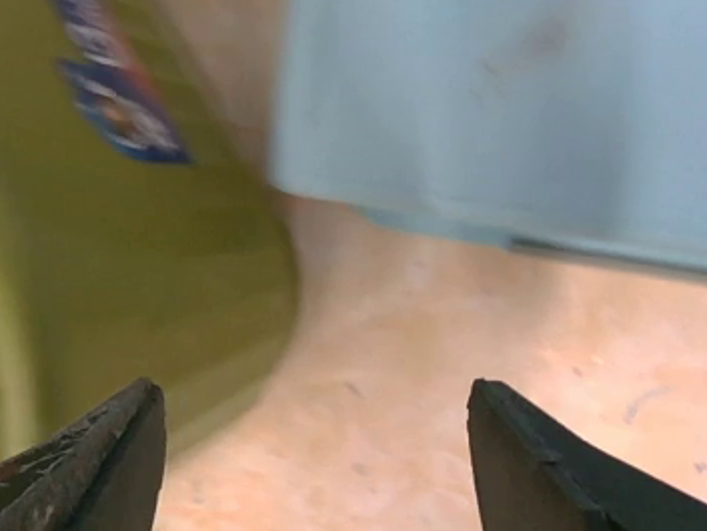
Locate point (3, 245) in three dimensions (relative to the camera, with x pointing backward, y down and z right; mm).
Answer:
(-145, -4, -65)

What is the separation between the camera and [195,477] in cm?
33.4

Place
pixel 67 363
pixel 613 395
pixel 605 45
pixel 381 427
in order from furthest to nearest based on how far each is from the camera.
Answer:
pixel 381 427, pixel 613 395, pixel 605 45, pixel 67 363

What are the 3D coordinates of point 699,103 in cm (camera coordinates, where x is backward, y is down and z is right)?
(-16.9, -3.5, 7.4)

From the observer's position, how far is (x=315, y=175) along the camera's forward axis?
0.205 metres

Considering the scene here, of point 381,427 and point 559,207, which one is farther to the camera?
point 381,427

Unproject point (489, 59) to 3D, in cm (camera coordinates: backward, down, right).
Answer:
(-18.4, -4.8, 3.2)

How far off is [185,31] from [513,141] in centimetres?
17.6

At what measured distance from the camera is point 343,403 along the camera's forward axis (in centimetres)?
30.3

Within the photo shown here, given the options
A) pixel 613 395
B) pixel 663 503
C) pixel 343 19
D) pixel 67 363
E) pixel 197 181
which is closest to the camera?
pixel 663 503

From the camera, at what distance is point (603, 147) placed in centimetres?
17.7

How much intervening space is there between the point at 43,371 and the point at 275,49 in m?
0.185

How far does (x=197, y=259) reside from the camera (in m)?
0.215

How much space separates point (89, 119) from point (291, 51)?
0.055 metres

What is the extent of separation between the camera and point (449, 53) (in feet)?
0.616

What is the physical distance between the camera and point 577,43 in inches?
6.96

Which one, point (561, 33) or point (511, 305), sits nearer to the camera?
point (561, 33)

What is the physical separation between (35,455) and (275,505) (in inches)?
9.12

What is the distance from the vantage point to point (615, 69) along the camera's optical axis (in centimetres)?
17.5

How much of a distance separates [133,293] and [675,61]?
0.428ft

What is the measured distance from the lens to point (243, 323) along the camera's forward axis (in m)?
0.245
